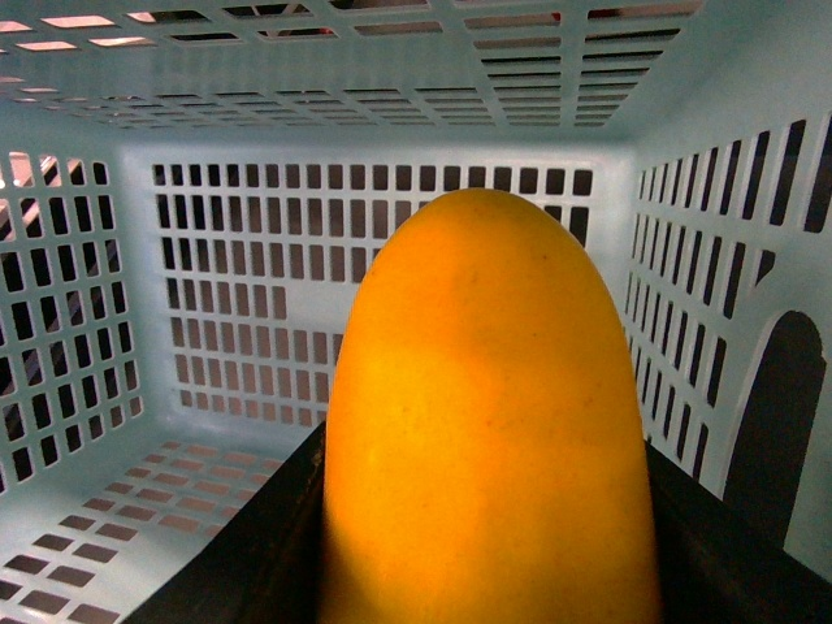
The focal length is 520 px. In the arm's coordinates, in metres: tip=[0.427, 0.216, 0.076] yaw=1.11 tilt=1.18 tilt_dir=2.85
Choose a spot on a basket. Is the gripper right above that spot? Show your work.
Basket: at (215, 161)
Spot straight below the gripper: (457, 434)
Offset right in the picture ~ -0.162 m
Offset up in the picture ~ 0.218 m
Picture right, in the arm's axes = (cos(yaw), sin(yaw)) = (cos(1.11), sin(1.11)) = (0.445, 0.896)
Picture up, in the arm's axes = (-sin(yaw), cos(yaw)) = (-0.896, 0.445)
Move = offset right * picture right + offset up * picture up = -0.162 * (0.445, 0.896) + 0.218 * (-0.896, 0.445) = (-0.267, -0.048) m
Goal = tip + move = (0.427, 0.216) + (-0.267, -0.048) = (0.160, 0.168) m
Distance to move = sqrt((-0.267)**2 + (-0.048)**2) = 0.271 m
Lined up (within 0.02 m)? 0.271 >= 0.02, so no
